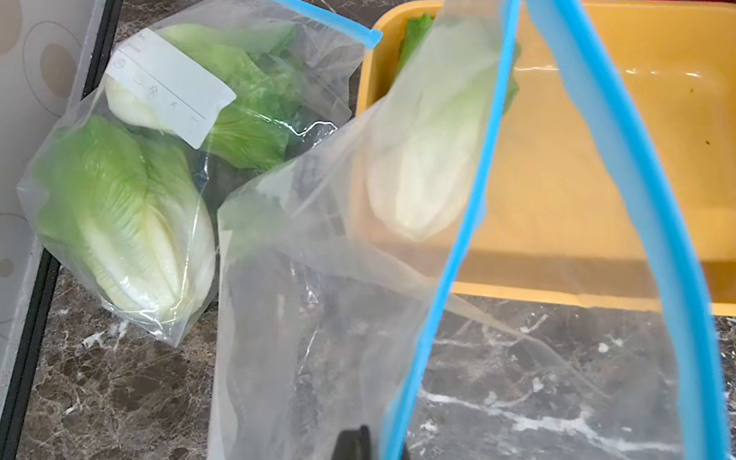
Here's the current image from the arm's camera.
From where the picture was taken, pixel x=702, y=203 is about 15.2in away.
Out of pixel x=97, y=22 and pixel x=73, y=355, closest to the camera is pixel x=73, y=355.
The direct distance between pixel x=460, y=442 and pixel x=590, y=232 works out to 7.9in.
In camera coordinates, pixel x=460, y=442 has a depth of 14.2in.
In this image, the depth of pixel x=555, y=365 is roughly 14.6in.
